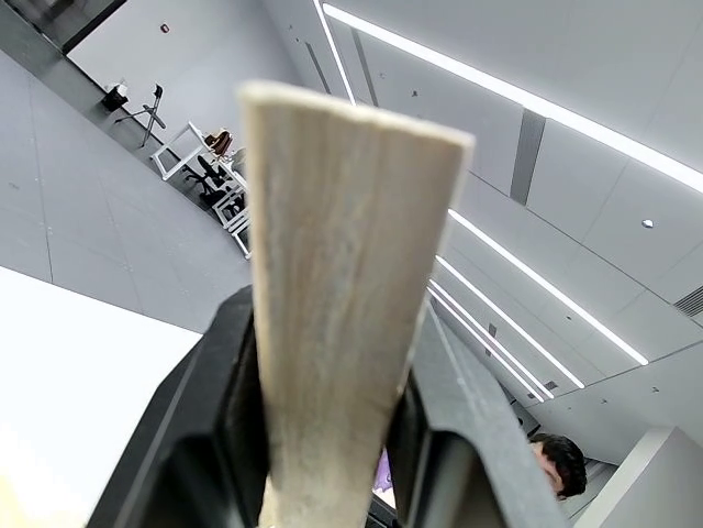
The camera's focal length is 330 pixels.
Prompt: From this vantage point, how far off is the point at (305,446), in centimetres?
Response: 6.6 cm

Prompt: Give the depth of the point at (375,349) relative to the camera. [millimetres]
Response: 59 mm

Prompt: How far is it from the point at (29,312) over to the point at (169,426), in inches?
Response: 17.3 in

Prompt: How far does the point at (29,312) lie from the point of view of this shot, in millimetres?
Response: 360 mm

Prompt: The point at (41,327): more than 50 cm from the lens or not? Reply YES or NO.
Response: NO

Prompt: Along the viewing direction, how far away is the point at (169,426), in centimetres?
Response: 5.5 cm

